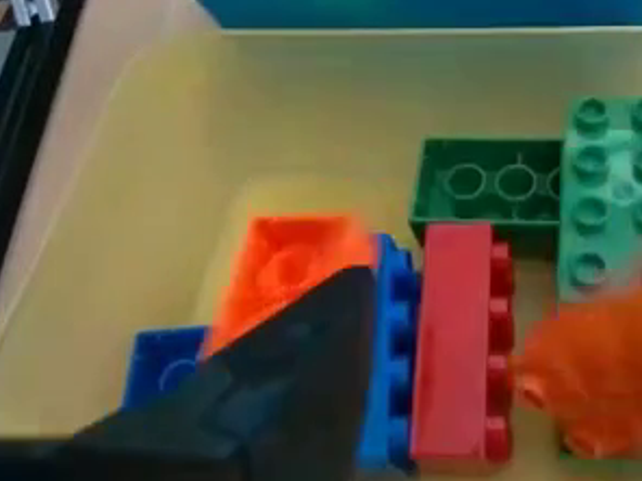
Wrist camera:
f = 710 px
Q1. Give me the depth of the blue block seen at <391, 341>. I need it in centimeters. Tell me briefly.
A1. The blue block seen at <391, 341> is at a depth of 18.8 cm.

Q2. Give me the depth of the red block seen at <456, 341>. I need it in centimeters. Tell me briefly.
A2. The red block seen at <456, 341> is at a depth of 18.0 cm.

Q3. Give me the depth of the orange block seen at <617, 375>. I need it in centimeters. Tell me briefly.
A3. The orange block seen at <617, 375> is at a depth of 15.8 cm.

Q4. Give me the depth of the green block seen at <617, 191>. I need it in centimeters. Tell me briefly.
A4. The green block seen at <617, 191> is at a depth of 17.3 cm.

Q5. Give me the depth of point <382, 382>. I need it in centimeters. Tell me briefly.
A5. Point <382, 382> is at a depth of 18.1 cm.

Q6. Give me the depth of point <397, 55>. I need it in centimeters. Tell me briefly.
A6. Point <397, 55> is at a depth of 21.6 cm.

